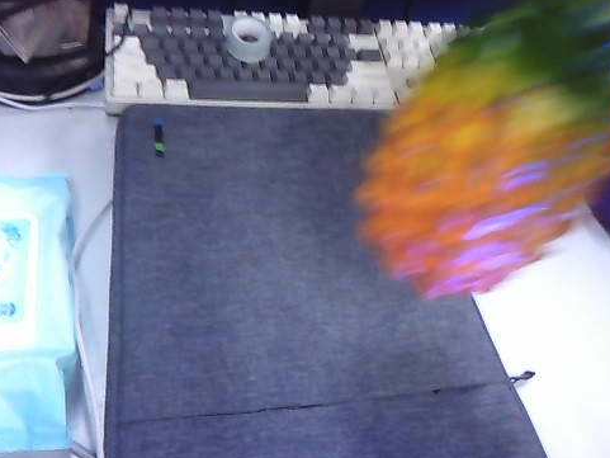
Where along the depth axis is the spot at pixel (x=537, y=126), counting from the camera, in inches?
Looks like 9.3 inches.
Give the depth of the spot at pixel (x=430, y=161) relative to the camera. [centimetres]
Its depth is about 26.5 centimetres.
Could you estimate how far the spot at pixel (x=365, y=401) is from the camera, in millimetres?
382 millimetres, roughly.
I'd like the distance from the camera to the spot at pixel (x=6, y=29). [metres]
Roughly 0.514 metres from the viewpoint.
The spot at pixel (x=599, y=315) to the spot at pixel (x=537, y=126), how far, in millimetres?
Somewhere around 337 millimetres.
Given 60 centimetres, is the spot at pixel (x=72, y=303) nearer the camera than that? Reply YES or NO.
YES
